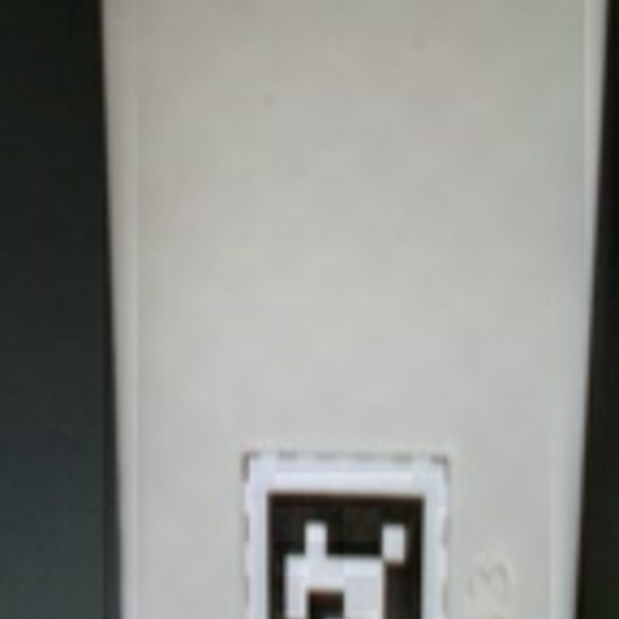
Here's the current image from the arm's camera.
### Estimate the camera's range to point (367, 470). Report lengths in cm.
Along the camera's viewing axis, point (367, 470) is 8.6 centimetres out.

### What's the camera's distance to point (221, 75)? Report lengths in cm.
By my estimate, point (221, 75) is 8.2 centimetres from the camera.

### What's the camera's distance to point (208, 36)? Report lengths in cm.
From the lens, point (208, 36) is about 8.2 centimetres away.

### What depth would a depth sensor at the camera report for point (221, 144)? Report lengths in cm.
Point (221, 144) is at a depth of 8.3 centimetres.

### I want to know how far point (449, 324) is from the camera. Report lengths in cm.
From the lens, point (449, 324) is about 8.5 centimetres away.

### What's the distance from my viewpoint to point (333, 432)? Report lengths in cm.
Looking through the camera, point (333, 432) is about 8.6 centimetres away.

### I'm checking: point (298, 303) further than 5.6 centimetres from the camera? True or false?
True

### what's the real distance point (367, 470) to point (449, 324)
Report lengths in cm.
The direct distance between point (367, 470) and point (449, 324) works out to 1.4 centimetres.

